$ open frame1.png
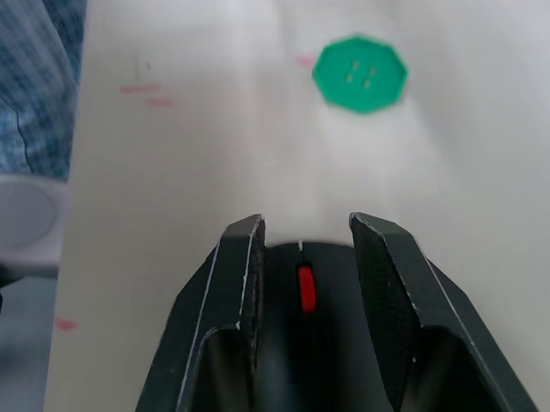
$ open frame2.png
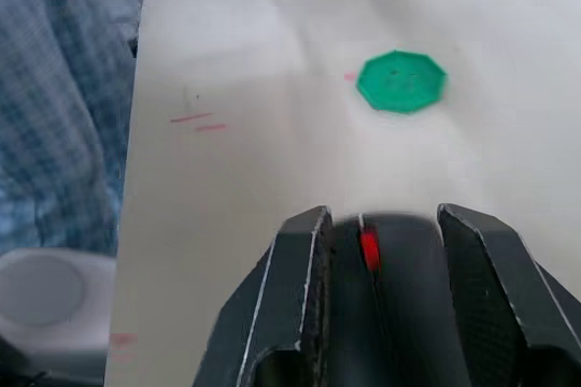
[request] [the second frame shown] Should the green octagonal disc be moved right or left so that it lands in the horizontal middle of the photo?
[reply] Left.
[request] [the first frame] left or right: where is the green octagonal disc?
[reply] Right.
